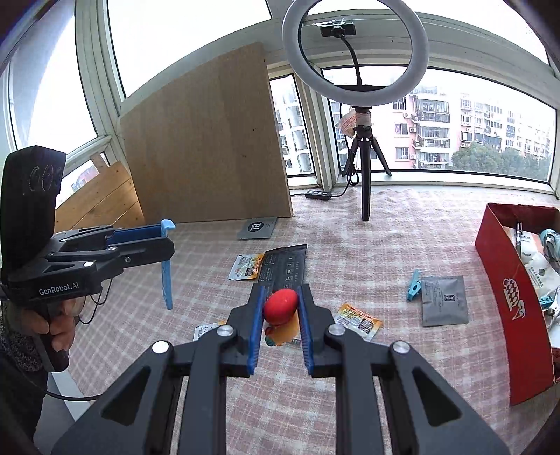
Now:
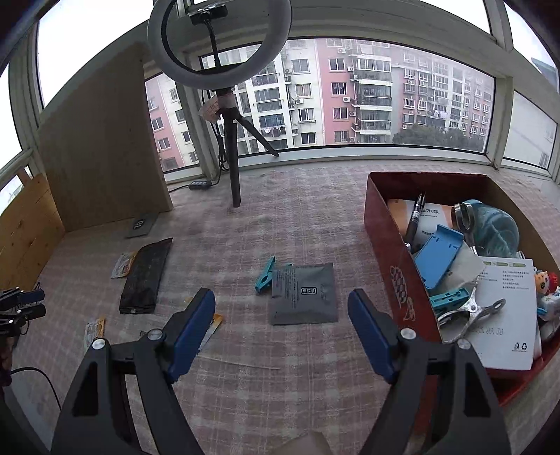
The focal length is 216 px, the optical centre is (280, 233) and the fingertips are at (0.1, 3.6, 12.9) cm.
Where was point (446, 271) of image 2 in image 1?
[540, 283]
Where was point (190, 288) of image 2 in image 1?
[341, 295]
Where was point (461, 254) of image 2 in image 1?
[547, 271]
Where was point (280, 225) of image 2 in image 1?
[412, 242]
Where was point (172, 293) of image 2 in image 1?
[319, 299]
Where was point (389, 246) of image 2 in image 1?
[505, 264]
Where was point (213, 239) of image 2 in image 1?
[353, 249]
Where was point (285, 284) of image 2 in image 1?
[432, 292]
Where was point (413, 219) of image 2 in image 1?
[518, 243]
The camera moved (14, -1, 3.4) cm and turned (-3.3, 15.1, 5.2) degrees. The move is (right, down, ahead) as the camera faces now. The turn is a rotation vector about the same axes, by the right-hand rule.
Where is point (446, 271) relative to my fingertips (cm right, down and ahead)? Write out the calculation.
In image 1: (540, 283)
Lens distortion: too large to triangulate
Estimated depth ≈ 16.2 cm
Right of the camera ≈ 16.2 cm
Down from the camera ≈ 3.7 cm
Offset = (right, down, depth) - fingertips = (16.2, 3.7, 16.2) - (0.1, 3.6, 12.9) = (16.1, 0.1, 3.3) cm
Is that point where the fingertips would close? no
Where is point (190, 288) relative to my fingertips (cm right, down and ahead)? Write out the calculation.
In image 1: (341, 295)
Lens distortion: too large to triangulate
Estimated depth ≈ 27.7 cm
Right of the camera ≈ -12.6 cm
Down from the camera ≈ 7.8 cm
Offset = (right, down, depth) - fingertips = (-12.6, 7.8, 27.7) - (0.1, 3.6, 12.9) = (-12.7, 4.2, 14.8) cm
Is that point where the fingertips would close? no
